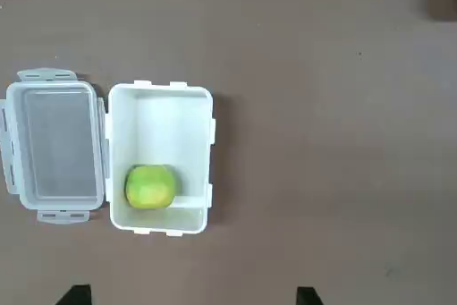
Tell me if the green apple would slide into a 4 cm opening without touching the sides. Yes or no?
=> no
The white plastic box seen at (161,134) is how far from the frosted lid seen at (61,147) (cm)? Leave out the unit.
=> 18.3
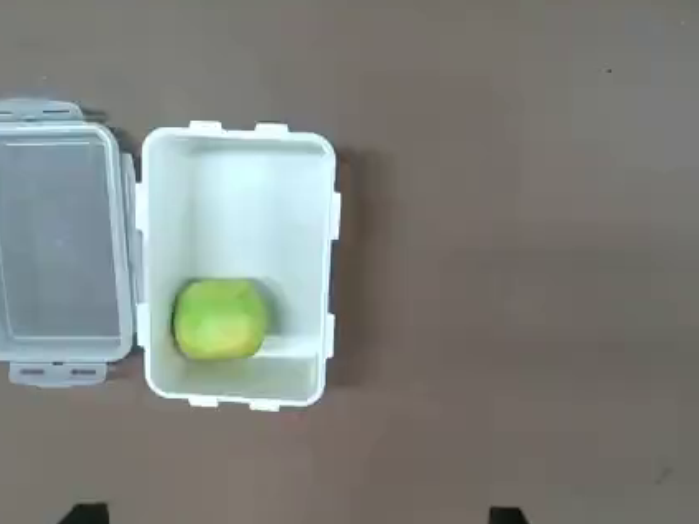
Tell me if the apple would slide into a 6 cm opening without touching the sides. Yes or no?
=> no
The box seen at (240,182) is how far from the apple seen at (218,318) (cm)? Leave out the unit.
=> 13.5
